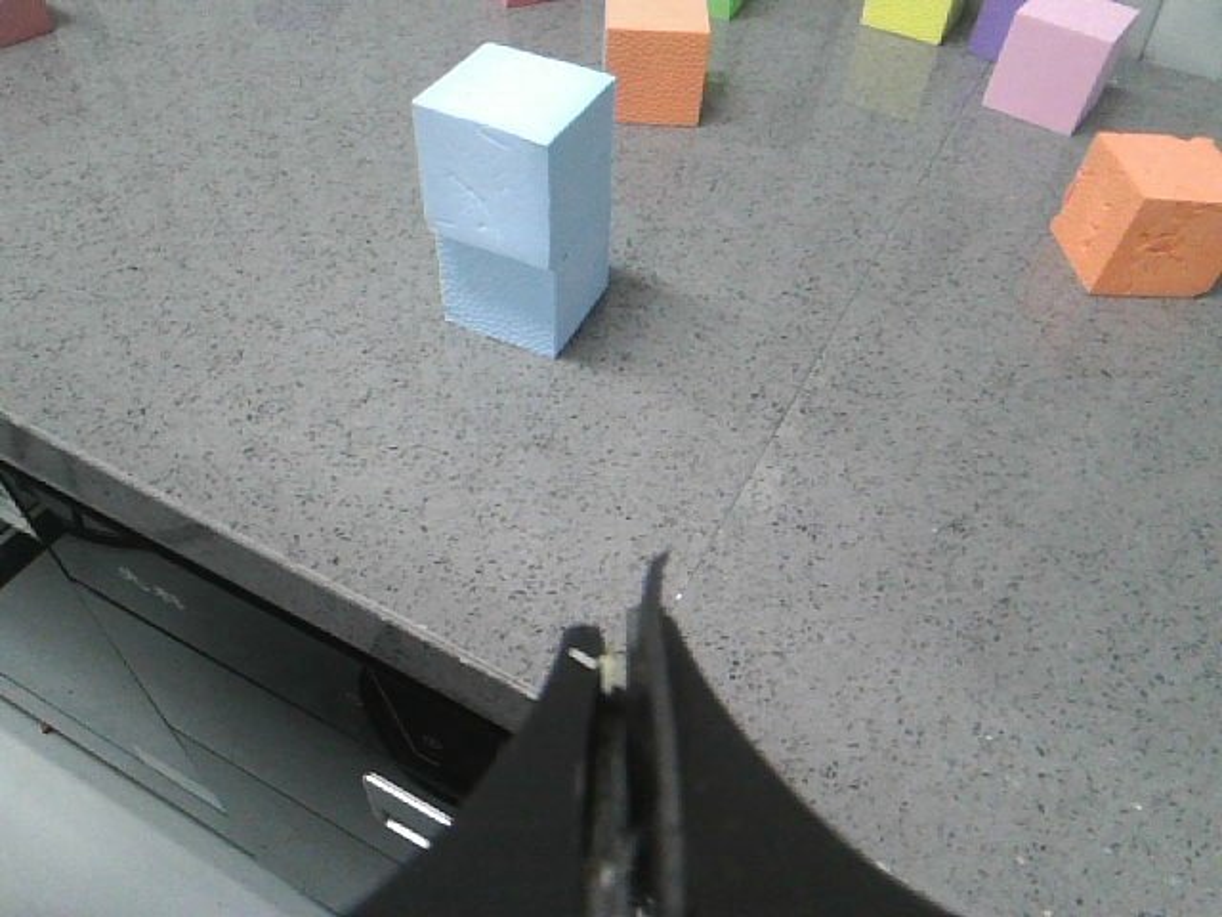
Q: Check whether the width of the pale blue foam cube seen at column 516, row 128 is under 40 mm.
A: nope
